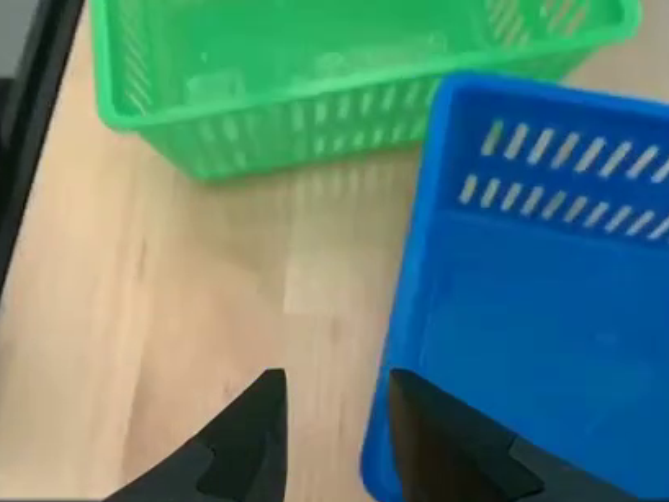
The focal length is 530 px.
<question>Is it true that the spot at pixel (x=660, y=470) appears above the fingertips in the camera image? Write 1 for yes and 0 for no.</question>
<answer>0</answer>
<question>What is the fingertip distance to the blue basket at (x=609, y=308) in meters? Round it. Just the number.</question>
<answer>0.12</answer>
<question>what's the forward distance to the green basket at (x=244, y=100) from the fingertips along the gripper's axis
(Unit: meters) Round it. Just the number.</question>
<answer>0.06</answer>
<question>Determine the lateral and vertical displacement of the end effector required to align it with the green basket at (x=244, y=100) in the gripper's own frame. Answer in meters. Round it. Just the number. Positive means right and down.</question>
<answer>(-0.02, -0.06)</answer>
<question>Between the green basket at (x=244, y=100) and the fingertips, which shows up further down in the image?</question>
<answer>the fingertips</answer>
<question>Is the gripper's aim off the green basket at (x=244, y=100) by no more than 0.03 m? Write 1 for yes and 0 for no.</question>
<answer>0</answer>
